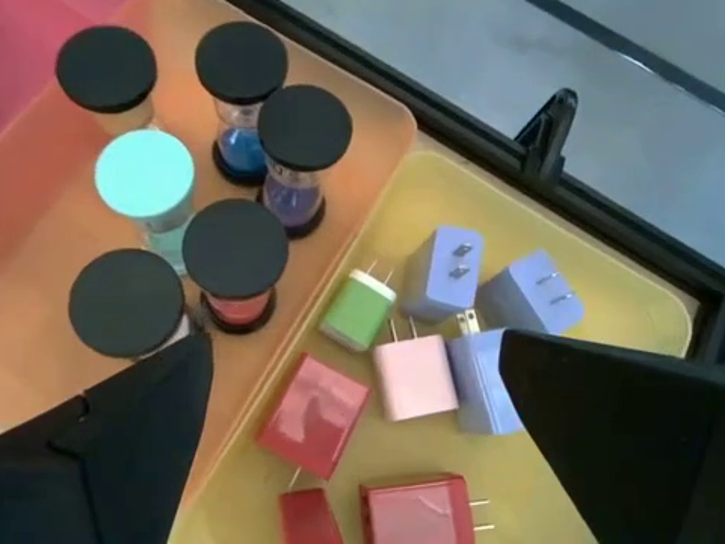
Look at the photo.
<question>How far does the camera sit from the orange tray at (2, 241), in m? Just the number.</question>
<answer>0.272</answer>
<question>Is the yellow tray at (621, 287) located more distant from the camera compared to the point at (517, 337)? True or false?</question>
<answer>true</answer>
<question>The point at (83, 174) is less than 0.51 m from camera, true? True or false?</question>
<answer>true</answer>
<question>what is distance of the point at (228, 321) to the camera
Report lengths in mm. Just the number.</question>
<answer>284</answer>
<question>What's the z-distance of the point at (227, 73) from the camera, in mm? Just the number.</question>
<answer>235</answer>
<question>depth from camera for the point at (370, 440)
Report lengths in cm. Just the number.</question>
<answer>29.7</answer>
